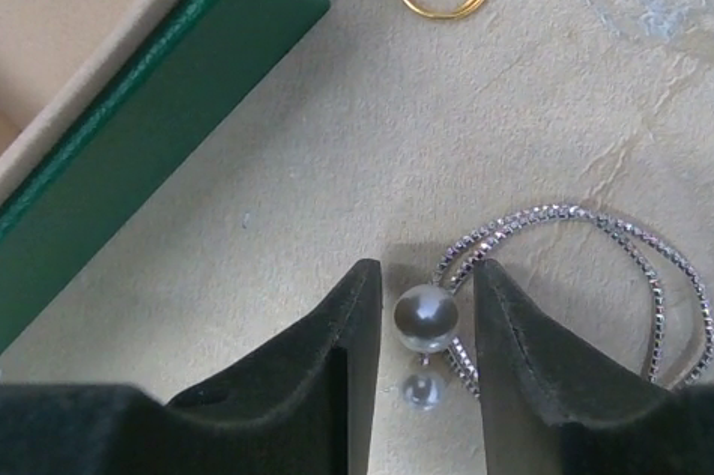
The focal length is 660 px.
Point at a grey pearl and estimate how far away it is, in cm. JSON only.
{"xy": [427, 316], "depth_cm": 15.0}
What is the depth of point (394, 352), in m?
0.16
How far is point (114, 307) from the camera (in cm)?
16.7
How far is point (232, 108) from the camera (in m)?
0.15
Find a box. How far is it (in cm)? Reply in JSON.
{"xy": [63, 0], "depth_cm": 14.6}
